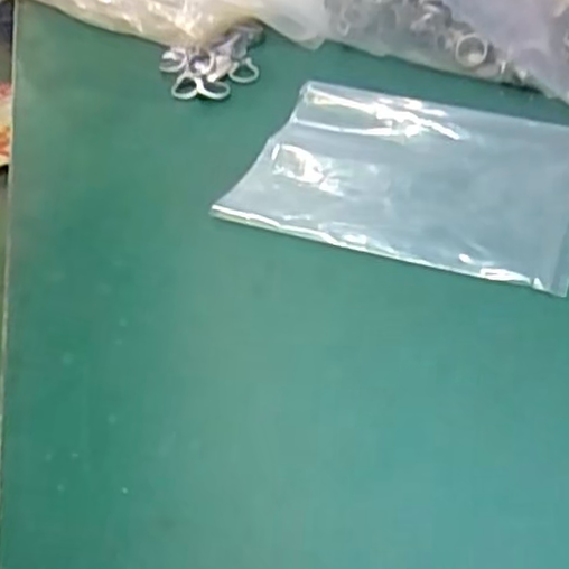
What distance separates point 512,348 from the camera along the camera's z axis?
0.347 meters

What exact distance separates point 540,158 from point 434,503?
23.0 centimetres

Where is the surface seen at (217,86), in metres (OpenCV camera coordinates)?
(-0.044, -0.132, 0.548)

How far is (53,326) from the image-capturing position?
0.395 meters

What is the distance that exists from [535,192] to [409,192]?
0.070m

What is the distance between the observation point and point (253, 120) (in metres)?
0.514

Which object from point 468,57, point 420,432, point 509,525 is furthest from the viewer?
point 468,57

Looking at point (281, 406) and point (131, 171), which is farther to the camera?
point (131, 171)

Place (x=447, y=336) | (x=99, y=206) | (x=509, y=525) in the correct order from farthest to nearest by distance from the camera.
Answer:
(x=99, y=206) > (x=447, y=336) > (x=509, y=525)

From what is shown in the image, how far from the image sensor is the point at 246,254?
1.383 feet

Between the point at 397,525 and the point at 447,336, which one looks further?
the point at 447,336

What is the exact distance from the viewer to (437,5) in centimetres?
54.0

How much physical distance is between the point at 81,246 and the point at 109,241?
1.6 cm

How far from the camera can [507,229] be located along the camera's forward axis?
0.404m

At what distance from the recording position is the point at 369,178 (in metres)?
0.448

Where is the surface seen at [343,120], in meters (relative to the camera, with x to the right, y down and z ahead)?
(0.038, -0.101, 0.496)

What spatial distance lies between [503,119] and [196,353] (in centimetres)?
24.4

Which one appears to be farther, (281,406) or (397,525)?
(281,406)

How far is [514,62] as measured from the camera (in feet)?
1.644

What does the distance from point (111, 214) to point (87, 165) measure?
0.208 feet

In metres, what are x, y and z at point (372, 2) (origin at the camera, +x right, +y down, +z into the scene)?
(0.064, -0.197, 0.566)

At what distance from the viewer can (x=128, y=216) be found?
0.462m

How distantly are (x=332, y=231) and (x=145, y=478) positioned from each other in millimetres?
170
